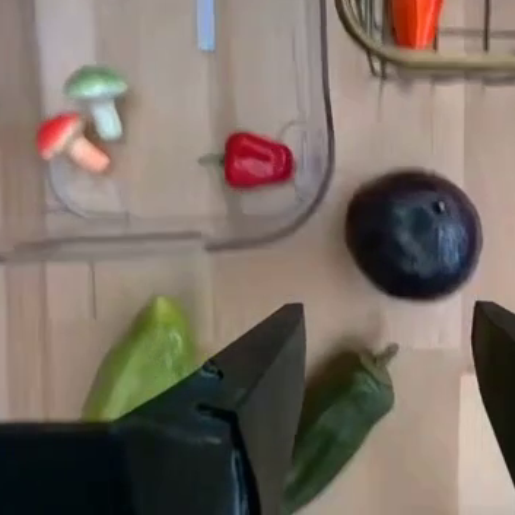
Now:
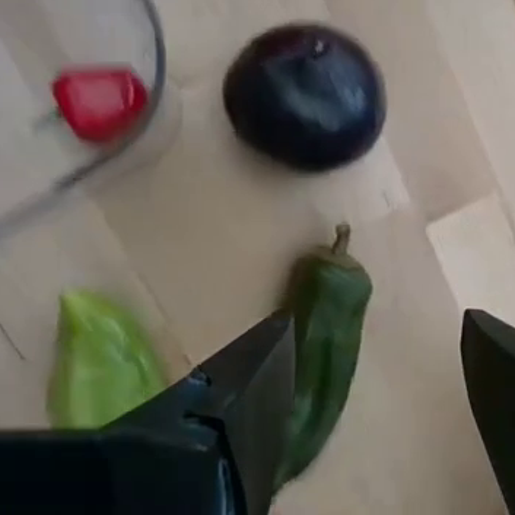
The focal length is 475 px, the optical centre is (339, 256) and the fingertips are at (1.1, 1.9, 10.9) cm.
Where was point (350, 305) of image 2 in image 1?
[367, 413]
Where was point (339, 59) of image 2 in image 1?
[453, 222]
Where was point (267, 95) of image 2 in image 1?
[383, 226]
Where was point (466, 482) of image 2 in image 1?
out of view
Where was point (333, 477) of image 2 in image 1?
out of view
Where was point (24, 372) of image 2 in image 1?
[88, 331]
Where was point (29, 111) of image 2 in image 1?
[202, 146]
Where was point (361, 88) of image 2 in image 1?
[458, 252]
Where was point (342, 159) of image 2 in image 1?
[418, 296]
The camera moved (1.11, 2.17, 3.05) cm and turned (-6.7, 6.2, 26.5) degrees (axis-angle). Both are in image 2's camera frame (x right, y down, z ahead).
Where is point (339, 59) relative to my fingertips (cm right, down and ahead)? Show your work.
Match in image 1: (453, 222)
Lens distortion: small
With the camera's turn undone = (453, 222) rotated by (6.7, -6.2, -26.5) degrees = (364, 132)
Disparity in y = 132 - 59 = 73 px
Pixels from centre = 132 - 256 = -124 px
Depth = (focal length * move down - pixels from centre * move ahead) / disparity = (475 * 2.17 - (-124) * 3.05) / 73 = (1030.75 - (-378.2)) / 73 = 1408.95 / 73 = 19.3 cm
Right of the camera = (x - centre x) * depth / focal length = (339 - 339) * 19.3 / 475 = 0.0 cm
Down from the camera = (y - centre y) * depth / focal length = (59 - 256) * 19.3 / 475 = -8.0 cm
Offset = (right, down, depth) - fingertips = (0.0, -8.0, 19.3) - (1.1, 1.9, 10.9) = (-1.1, -9.9, 8.4) cm
Between the fingers? no
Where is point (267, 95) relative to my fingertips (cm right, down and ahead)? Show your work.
Match in image 1: (383, 226)
Lens distortion: small
With the camera's turn undone = (383, 226) rotated by (6.7, -6.2, -26.5) degrees = (303, 167)
Disparity in y = 167 - 95 = 72 px
Pixels from centre = 167 - 256 = -89 px
Depth = (focal length * move down - pixels from centre * move ahead) / disparity = (475 * 2.17 - (-89) * 3.05) / 72 = (1030.75 - (-271.45)) / 72 = 1302.2 / 72 = 18.1 cm
Right of the camera = (x - centre x) * depth / focal length = (267 - 339) * 18.1 / 475 = -2.7 cm
Down from the camera = (y - centre y) * depth / focal length = (95 - 256) * 18.1 / 475 = -6.1 cm
Offset = (right, down, depth) - fingertips = (-2.7, -6.1, 18.1) - (1.1, 1.9, 10.9) = (-3.8, -8.0, 7.2) cm
Between the fingers? no
